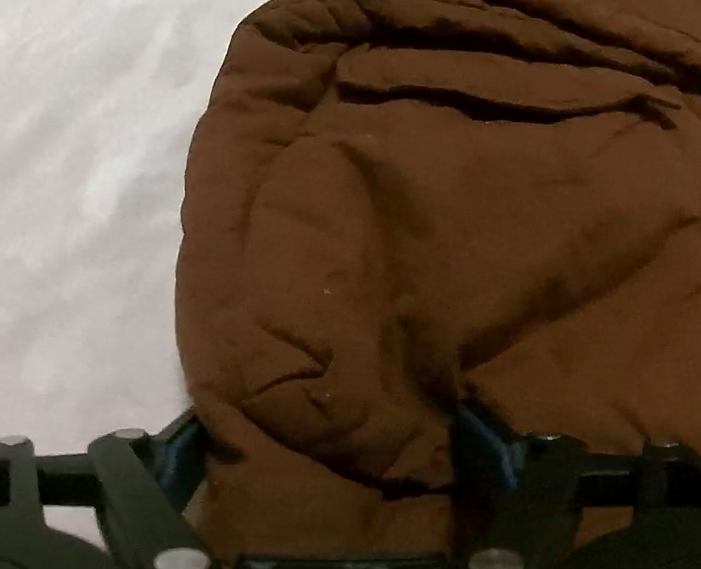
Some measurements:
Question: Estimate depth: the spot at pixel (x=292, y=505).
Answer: 120 mm, roughly.

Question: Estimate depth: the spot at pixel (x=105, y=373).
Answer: 136 mm, roughly.

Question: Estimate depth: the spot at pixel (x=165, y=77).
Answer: 212 mm, roughly.

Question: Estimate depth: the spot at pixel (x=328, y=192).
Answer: 173 mm, roughly.

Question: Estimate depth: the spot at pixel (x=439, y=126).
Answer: 199 mm, roughly.

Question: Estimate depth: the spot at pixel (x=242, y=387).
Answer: 133 mm, roughly.

